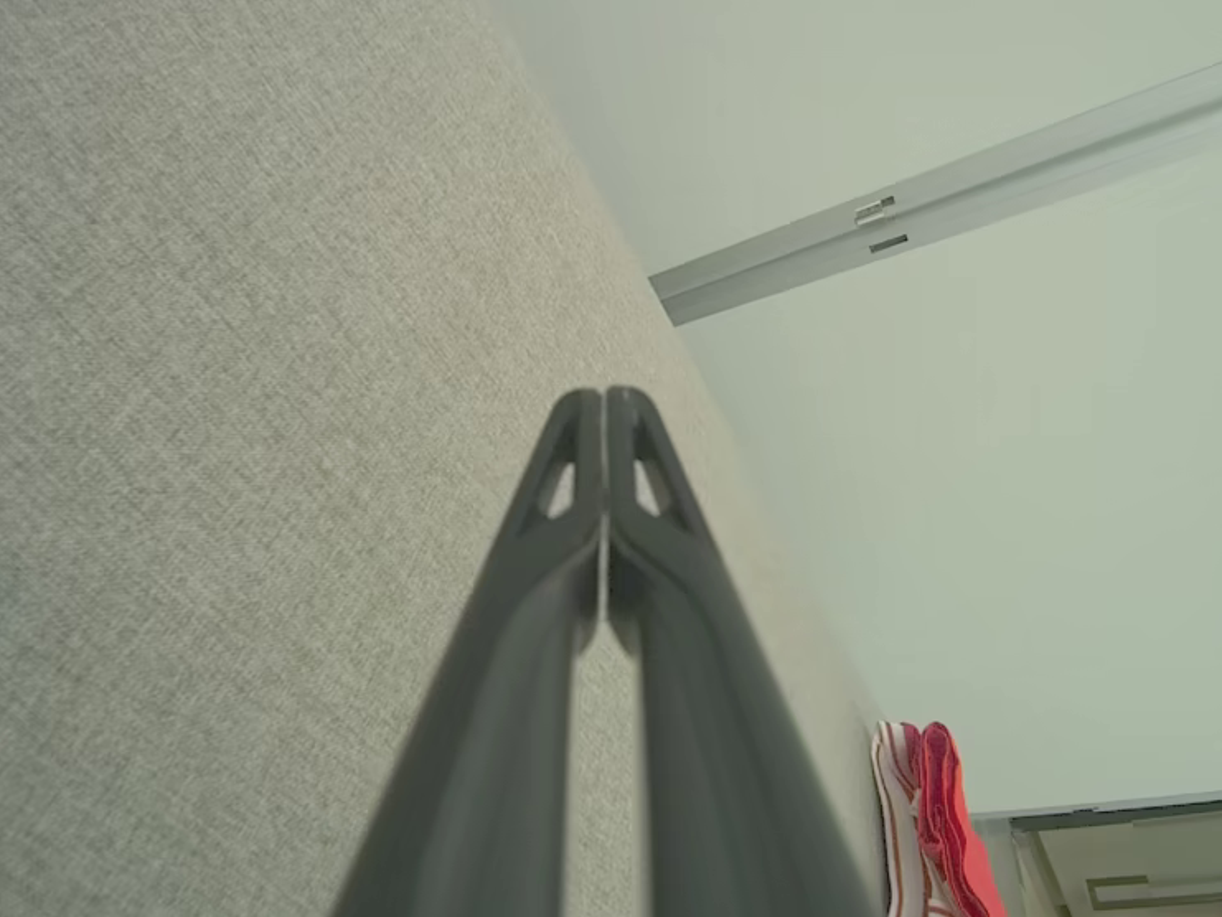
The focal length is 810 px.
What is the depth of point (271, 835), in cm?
16.1
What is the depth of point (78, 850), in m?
0.13
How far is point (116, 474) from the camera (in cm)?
15.1
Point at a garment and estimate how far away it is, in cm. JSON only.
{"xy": [912, 777], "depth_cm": 50.7}
